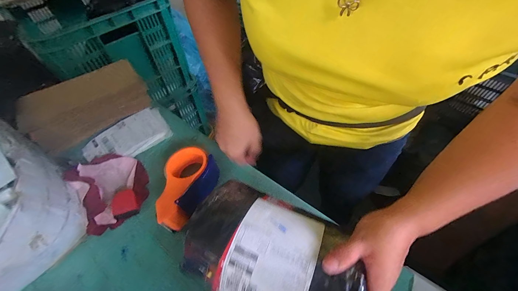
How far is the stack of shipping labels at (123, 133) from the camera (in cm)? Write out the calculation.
Opposite edges: (87, 161), (164, 118)
Actual size ≈ 20.9 cm
Apparent size = √((164 - 87)² + (161 - 118)²) = 88 px
Focal length ≈ 220 px
Distance from the camera = focal length × actual size / apparent size = 220 × 20.9 / 88 = 52.2 cm
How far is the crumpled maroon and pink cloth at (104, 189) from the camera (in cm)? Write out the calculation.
Opposite edges: (82, 203), (148, 175)
Actual size ≈ 14.6 cm
Apparent size = √((148 - 82)² + (203 - 175)²) = 72 px
Distance from the camera = focal length × actual size / apparent size = 220 × 14.6 / 72 = 44.6 cm
